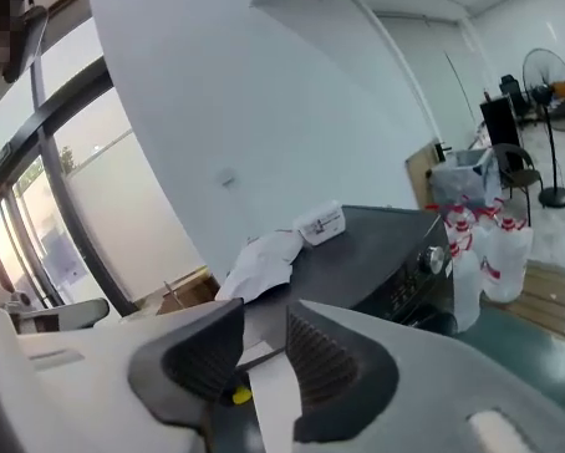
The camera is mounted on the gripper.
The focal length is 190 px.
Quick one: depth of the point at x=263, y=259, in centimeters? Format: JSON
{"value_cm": 51.1}
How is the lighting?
Bright, with daylight from the windows
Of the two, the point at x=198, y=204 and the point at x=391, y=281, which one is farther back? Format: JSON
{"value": "point at x=198, y=204"}
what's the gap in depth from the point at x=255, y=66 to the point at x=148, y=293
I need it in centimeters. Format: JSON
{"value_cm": 36.1}
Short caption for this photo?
Gripper facing a black appliance in a white room
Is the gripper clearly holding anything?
No, nothing is clearly held
